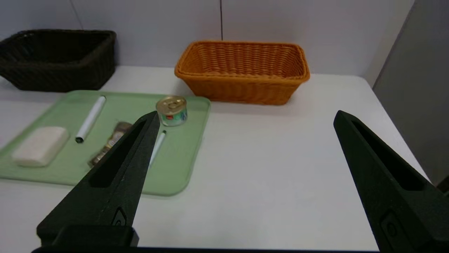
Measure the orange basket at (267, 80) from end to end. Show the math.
True size ≈ 28.4 cm
Edge pixels: (175, 70), (309, 75)
Size in pixels = √((309 - 175)² + (75 - 70)²) = 134 px
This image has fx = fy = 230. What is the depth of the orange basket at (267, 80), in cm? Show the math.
Distance = focal length · true size / size in pixels = 230 · 28.4 / 134 = 48.7 cm
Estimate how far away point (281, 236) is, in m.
0.32
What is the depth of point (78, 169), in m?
0.40
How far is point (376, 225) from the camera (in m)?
0.08
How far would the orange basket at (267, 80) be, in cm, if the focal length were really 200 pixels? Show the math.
Distance = focal length · true size / size in pixels = 200 · 28.4 / 134 = 42.4 cm
